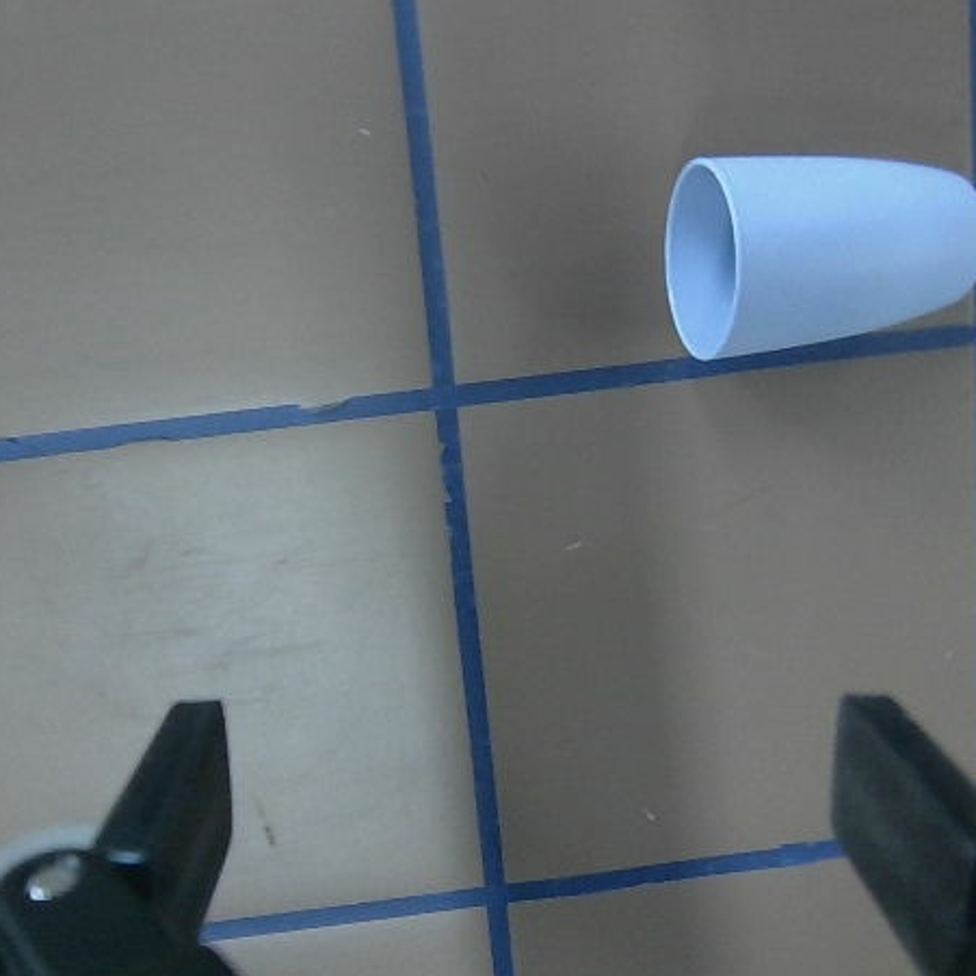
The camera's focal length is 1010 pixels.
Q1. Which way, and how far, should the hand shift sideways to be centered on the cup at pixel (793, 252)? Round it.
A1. 0.11 m right

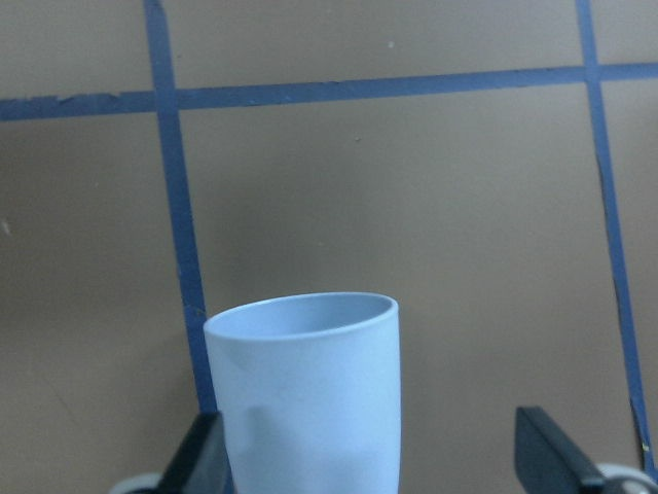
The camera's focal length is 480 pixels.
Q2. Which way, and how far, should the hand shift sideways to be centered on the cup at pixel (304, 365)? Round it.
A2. 0.02 m left

